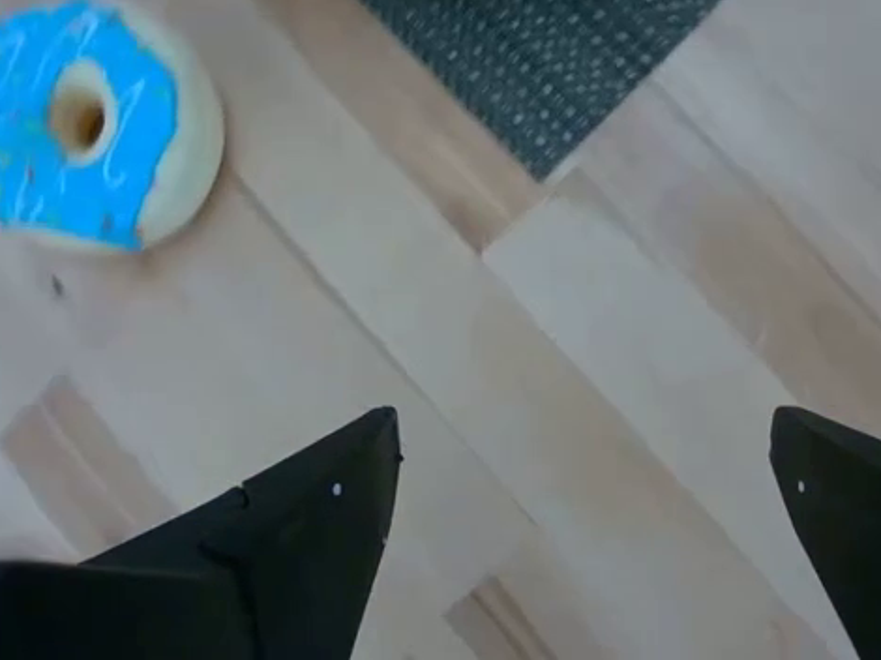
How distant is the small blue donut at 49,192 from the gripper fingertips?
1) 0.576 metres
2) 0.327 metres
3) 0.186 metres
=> 3
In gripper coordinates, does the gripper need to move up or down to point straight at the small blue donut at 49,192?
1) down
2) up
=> 2
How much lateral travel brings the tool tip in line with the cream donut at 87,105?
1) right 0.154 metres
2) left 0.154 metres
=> 2
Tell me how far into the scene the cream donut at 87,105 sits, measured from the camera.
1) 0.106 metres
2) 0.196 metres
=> 2
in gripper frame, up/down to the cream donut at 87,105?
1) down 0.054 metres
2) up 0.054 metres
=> 2
